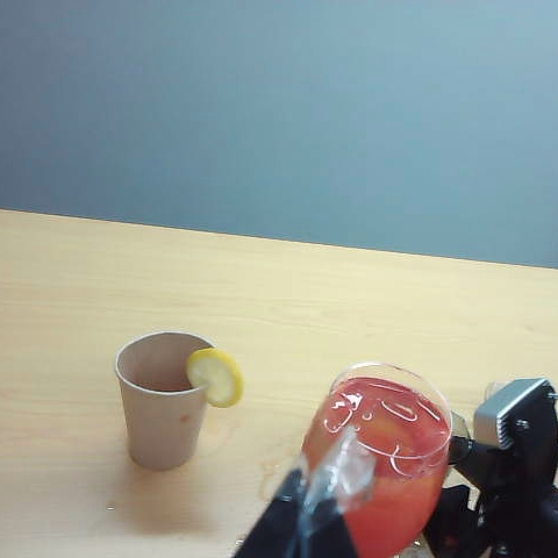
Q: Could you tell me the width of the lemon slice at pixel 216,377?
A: 4.8 cm.
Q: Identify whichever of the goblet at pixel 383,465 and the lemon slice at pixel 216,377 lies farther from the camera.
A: The lemon slice.
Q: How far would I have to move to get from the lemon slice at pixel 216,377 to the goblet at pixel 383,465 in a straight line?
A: 18.6 cm.
